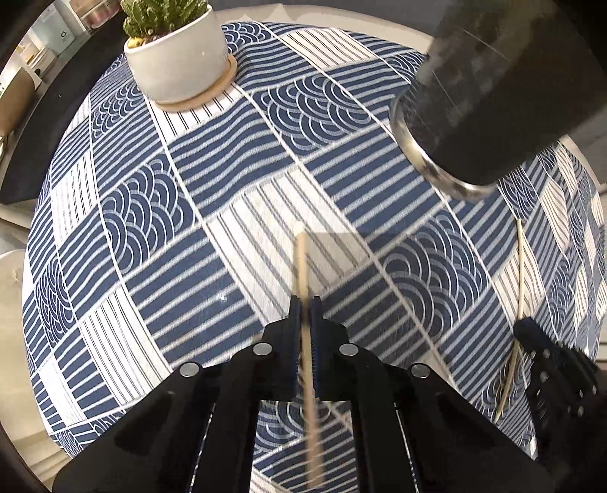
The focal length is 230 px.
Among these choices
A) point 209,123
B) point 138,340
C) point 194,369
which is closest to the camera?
point 194,369

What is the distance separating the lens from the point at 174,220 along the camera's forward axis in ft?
0.440

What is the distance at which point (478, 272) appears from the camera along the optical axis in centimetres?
13.8

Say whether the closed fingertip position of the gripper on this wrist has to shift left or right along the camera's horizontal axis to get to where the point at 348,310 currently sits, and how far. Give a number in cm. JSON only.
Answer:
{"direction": "right", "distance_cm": 2.7}

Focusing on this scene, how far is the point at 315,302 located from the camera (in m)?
0.112

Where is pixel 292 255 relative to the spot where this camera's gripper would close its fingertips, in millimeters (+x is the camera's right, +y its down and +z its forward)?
(-6, -30, 3)

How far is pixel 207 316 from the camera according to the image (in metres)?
0.125

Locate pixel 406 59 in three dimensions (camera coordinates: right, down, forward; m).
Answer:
(0.115, -0.208, 0.177)

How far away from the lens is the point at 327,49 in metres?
0.170

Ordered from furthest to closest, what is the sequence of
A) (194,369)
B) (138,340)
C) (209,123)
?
(209,123) → (138,340) → (194,369)

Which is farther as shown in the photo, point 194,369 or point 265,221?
point 265,221

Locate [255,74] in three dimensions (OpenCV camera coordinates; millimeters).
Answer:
(-41, -148, 158)

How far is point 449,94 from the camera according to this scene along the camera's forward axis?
0.307ft

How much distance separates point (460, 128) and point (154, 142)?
0.217 metres

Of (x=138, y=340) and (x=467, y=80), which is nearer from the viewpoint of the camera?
(x=467, y=80)

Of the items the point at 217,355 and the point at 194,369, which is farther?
the point at 217,355

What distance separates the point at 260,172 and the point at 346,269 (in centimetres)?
8.1

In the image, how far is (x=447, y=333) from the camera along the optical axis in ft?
0.422

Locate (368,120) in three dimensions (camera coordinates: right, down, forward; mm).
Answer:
(51, -97, 155)

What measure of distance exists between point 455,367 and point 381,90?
0.231m

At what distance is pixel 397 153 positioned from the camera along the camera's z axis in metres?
0.151

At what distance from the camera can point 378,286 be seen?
0.437 ft

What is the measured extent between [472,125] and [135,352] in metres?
0.255

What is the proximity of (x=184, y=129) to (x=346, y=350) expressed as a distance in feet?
0.595

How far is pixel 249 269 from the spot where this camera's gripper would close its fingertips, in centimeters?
3.7

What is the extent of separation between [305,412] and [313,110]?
0.679 feet

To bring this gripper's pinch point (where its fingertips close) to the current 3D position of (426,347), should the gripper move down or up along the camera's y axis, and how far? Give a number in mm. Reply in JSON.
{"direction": "down", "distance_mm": 31}
